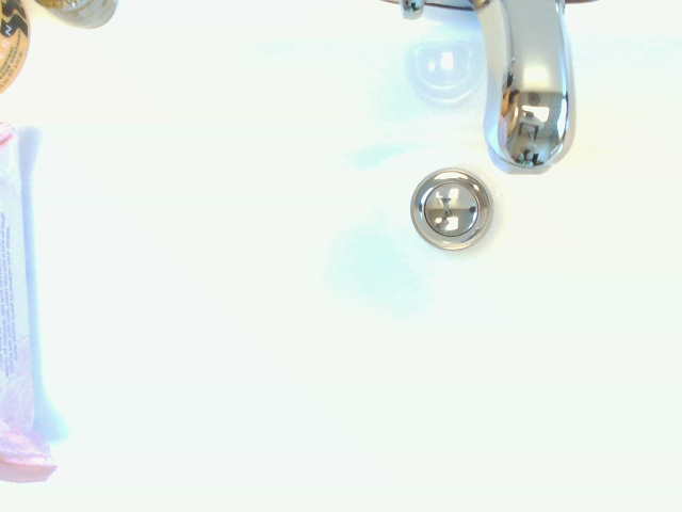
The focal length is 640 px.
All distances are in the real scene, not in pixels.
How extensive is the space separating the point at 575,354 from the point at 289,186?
25.9 centimetres

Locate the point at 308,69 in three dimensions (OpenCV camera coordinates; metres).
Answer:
(-0.028, -0.147, 0.528)

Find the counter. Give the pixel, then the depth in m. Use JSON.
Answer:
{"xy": [234, 321], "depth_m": 0.519}

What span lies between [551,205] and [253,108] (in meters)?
0.250

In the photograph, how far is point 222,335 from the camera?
519 millimetres

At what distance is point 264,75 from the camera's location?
1.740 ft

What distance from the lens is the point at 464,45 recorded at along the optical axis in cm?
52.1

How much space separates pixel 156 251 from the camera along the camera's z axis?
0.528 meters

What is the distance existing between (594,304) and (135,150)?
385 millimetres

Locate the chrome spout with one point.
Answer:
(531, 111)

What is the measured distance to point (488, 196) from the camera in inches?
19.80

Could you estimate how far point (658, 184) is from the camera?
50.0 centimetres

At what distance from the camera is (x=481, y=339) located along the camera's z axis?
0.502m

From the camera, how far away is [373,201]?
51.9 centimetres

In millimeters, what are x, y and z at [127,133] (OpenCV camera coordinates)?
(-177, -96, 537)

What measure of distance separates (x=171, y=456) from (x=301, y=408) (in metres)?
0.110
